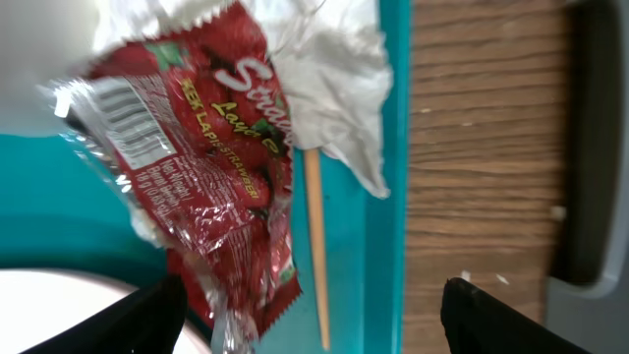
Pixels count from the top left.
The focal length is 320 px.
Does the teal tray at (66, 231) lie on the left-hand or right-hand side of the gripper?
left
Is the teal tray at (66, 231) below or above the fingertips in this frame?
above
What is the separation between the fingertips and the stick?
about 6.8 cm
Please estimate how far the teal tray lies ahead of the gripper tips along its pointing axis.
about 4.6 cm
